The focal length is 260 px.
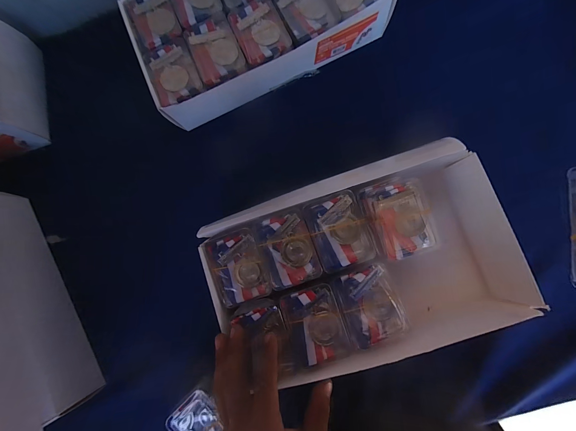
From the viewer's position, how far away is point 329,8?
307 mm

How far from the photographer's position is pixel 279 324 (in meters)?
0.274

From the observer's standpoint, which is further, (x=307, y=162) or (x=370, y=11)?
(x=307, y=162)

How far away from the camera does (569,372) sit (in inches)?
11.85

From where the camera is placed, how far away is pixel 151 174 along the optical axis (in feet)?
1.835

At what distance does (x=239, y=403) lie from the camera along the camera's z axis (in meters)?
0.230

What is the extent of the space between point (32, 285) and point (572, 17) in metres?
0.750

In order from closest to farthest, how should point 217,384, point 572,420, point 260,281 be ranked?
point 217,384 < point 260,281 < point 572,420

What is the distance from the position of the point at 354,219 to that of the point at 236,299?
0.155 m

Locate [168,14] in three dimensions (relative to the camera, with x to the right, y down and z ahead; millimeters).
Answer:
(-148, -250, 326)

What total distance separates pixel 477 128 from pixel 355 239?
24.9 cm

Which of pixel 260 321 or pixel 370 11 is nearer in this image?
pixel 260 321

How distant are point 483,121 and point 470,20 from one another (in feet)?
0.448

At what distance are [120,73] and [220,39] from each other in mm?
314

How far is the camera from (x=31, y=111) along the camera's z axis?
1.204ft

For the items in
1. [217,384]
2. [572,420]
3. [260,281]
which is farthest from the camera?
[572,420]

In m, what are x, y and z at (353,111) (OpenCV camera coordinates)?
(0.103, -0.163, 0.413)

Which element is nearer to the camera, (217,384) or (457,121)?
(217,384)

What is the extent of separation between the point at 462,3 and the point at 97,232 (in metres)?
0.640

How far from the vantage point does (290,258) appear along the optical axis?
0.935 feet

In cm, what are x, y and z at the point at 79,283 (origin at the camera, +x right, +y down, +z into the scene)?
(-30.4, 10.0, 38.3)

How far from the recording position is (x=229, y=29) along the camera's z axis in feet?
1.051

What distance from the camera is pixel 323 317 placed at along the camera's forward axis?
277 mm
